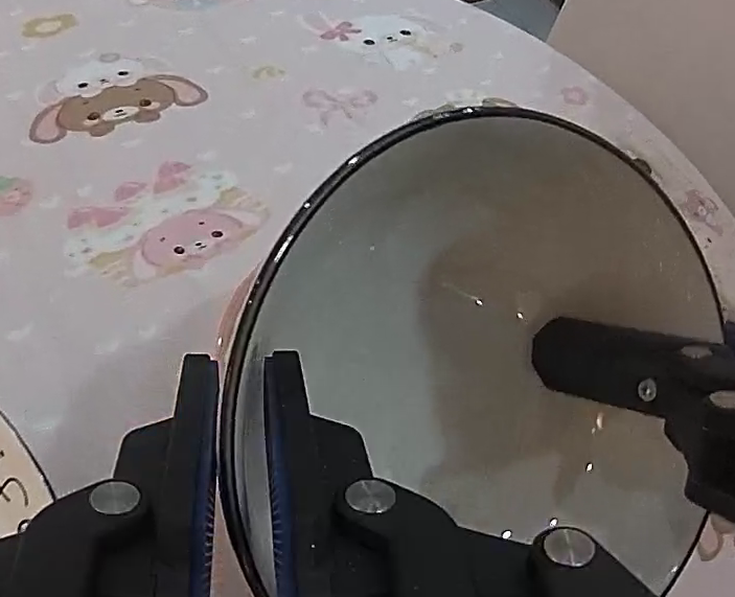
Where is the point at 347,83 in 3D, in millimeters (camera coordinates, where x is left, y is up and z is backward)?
(10, 128, -369)

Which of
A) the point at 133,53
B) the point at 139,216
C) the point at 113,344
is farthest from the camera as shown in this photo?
the point at 133,53

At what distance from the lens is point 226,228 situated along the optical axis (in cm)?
29.1

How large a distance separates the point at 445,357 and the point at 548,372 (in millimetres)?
27

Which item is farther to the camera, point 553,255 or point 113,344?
point 113,344

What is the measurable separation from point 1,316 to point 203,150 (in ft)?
0.439

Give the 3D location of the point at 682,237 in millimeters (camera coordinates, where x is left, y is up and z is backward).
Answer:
(-74, 11, -137)

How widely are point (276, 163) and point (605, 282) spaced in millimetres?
210

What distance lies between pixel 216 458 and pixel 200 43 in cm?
32.6

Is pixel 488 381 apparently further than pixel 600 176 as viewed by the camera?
Yes

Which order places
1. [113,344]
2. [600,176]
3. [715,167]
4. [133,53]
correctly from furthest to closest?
[715,167] → [133,53] → [113,344] → [600,176]

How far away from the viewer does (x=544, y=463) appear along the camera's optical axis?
15.8 cm

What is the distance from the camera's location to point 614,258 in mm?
148

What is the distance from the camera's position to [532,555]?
77 millimetres

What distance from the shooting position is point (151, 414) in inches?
9.29

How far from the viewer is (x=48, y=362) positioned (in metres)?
0.233

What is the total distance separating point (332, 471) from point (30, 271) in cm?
21.6

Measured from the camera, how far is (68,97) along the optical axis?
1.014 feet

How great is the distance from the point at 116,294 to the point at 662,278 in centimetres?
21.1

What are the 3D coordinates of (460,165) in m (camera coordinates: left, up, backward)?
(-0.022, 0.029, -0.143)

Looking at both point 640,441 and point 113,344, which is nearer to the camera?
point 640,441

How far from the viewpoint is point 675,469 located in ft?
0.461

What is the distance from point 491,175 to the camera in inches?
5.76
